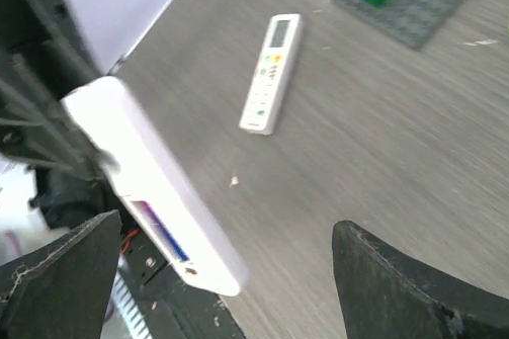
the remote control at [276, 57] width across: 4.4 cm
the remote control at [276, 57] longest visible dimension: 15.2 cm
